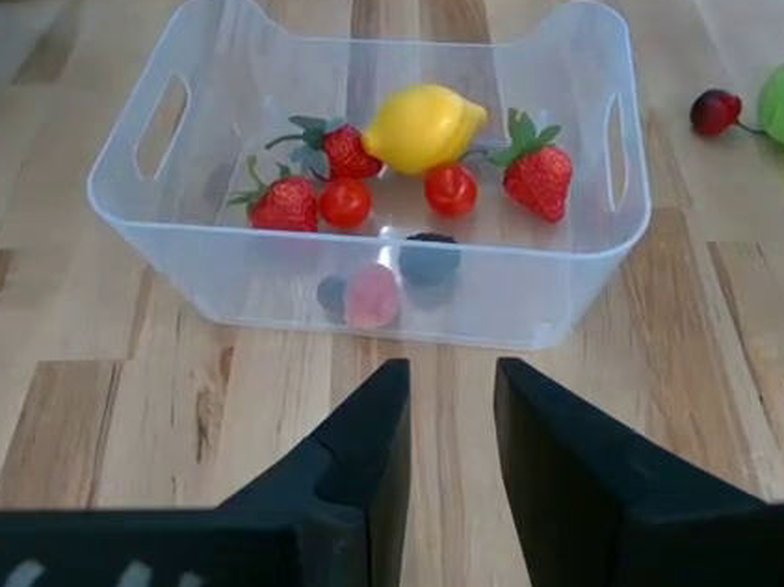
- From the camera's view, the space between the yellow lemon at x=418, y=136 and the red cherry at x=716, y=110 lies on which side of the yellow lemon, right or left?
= right
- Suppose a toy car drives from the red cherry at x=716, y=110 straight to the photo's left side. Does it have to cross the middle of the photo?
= yes
